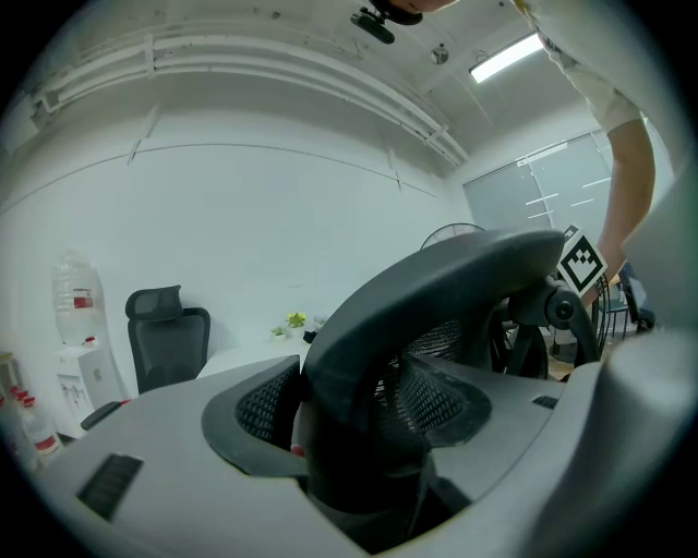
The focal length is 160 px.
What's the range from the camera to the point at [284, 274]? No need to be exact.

42 inches

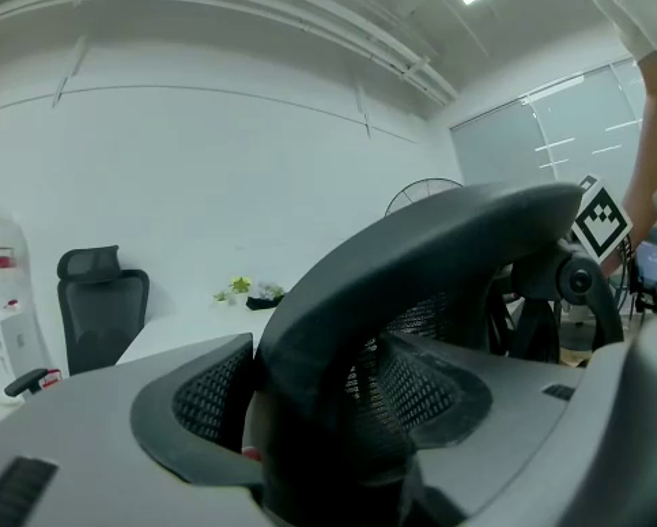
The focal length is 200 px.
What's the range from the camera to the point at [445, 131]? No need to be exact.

100 inches

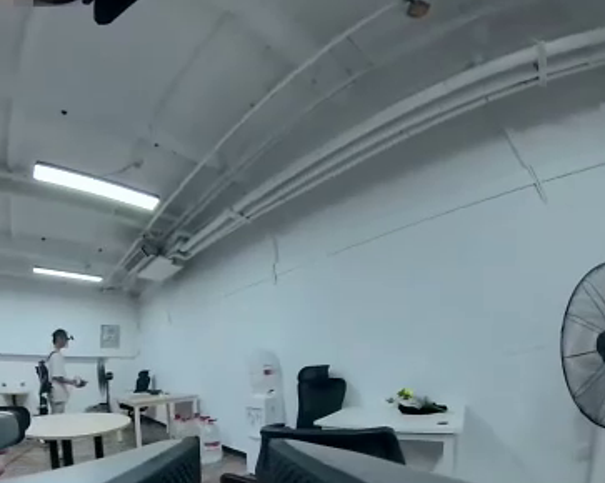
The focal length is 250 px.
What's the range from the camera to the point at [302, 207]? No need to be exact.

129 inches

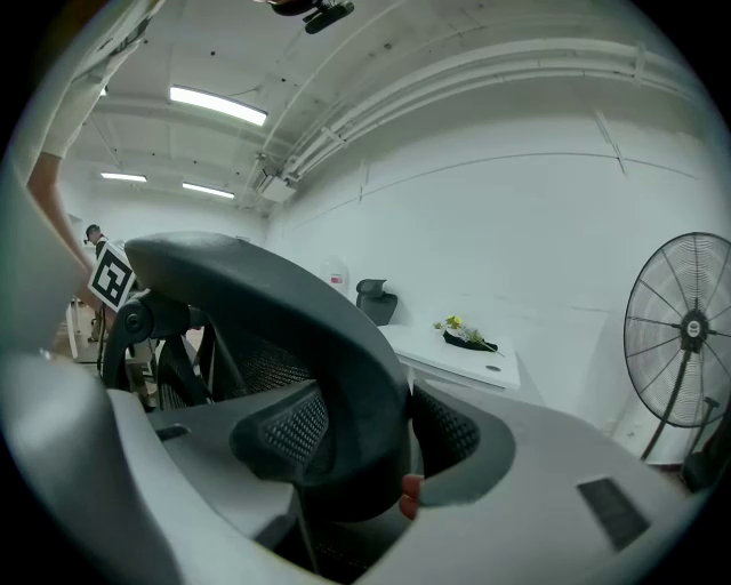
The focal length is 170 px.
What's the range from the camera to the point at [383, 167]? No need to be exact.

76 inches

